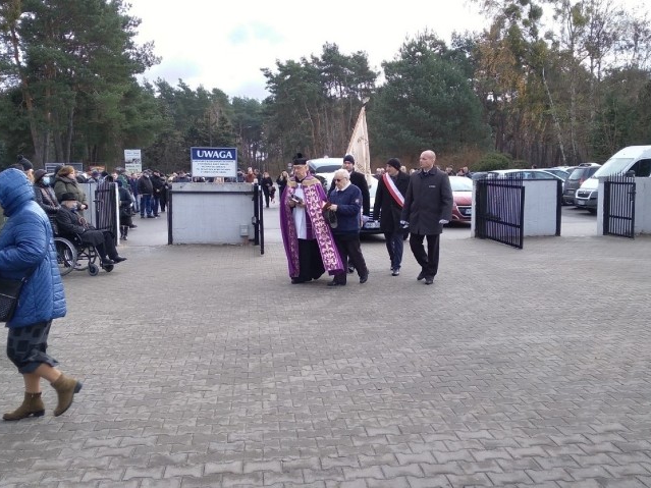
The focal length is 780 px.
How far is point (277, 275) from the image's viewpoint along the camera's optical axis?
12425 mm

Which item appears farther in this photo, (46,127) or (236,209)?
(46,127)

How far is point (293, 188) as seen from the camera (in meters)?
11.3

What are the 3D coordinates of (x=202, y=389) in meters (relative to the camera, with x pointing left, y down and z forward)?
(0.98, 1.15, 6.16)

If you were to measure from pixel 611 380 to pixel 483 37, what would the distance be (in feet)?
151

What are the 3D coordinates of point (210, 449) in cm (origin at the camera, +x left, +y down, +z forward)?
(72, 129, 488)

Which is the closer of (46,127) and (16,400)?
(16,400)

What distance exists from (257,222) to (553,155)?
54.0 metres

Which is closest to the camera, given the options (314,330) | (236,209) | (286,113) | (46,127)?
(314,330)

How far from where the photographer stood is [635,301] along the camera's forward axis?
31.7 ft

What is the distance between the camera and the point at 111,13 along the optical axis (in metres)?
46.2

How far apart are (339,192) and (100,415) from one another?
6159 millimetres

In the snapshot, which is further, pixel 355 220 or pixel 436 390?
pixel 355 220

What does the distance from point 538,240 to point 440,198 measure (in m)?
6.97

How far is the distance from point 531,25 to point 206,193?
116 ft

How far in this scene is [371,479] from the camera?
4.41 metres

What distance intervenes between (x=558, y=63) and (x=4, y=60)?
106ft

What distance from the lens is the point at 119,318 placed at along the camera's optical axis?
9050mm

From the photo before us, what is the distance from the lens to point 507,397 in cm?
586

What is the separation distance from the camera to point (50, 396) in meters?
5.99

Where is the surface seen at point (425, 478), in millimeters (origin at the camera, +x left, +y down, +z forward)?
(-563, 1322, 4414)

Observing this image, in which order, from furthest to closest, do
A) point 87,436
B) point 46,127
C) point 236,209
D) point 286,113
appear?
point 286,113
point 46,127
point 236,209
point 87,436

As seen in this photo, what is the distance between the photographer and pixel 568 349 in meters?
7.27
